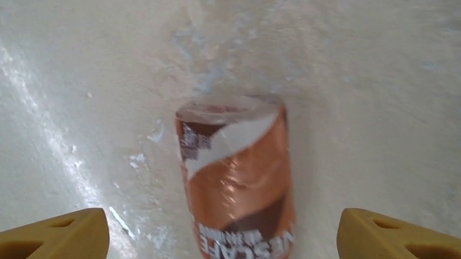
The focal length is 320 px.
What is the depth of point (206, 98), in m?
0.20
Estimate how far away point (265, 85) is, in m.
0.20
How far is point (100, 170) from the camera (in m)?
0.20
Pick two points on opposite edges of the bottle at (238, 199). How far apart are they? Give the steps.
Actual span ≈ 5.2 cm
Edges: (188, 204), (292, 195)
Span in the image = √((292 - 188)² + (204 - 195)²) = 104 px
